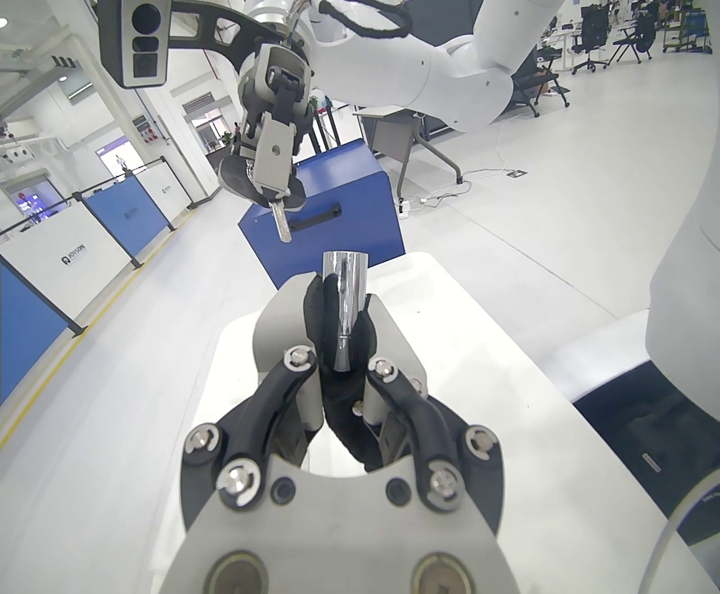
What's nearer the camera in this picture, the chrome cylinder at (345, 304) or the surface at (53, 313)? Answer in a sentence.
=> That's the chrome cylinder at (345, 304).
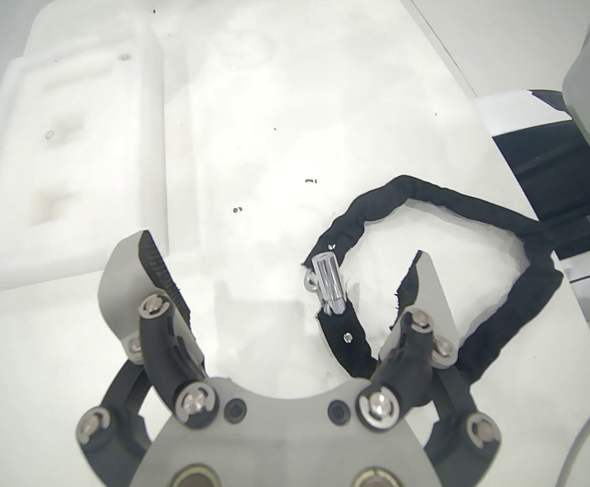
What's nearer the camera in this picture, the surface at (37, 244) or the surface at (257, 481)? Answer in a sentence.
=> That's the surface at (257, 481).
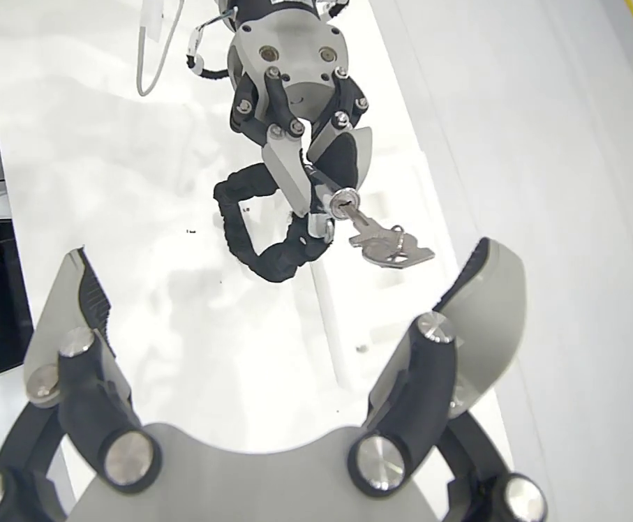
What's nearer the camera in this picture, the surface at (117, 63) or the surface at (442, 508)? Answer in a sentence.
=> That's the surface at (117, 63).
